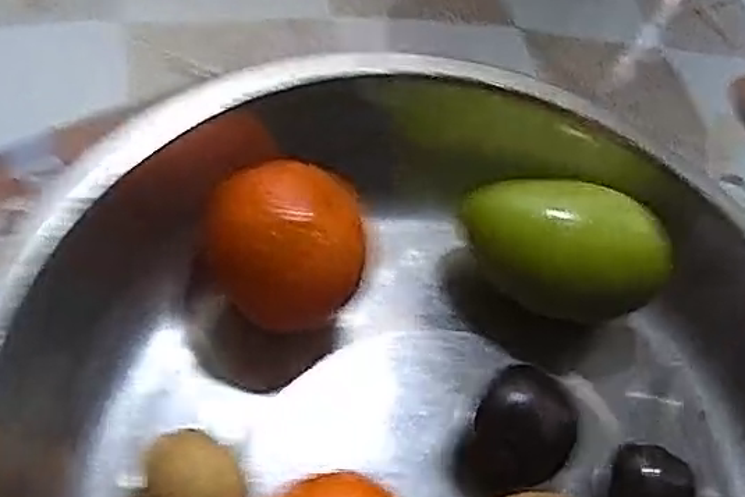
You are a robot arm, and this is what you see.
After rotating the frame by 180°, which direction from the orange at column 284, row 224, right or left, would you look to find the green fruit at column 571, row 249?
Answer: left
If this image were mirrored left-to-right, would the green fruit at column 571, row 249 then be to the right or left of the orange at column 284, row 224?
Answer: left
